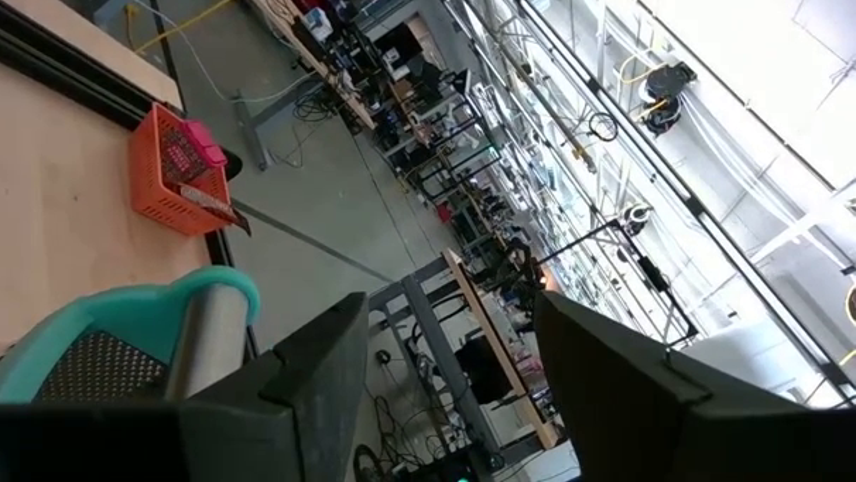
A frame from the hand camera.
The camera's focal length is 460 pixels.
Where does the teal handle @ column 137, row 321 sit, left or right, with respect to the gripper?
Left
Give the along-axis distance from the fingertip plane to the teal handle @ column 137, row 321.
Approx. 6.5 centimeters
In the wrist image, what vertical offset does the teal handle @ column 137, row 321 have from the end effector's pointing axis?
Down by 4.4 centimeters
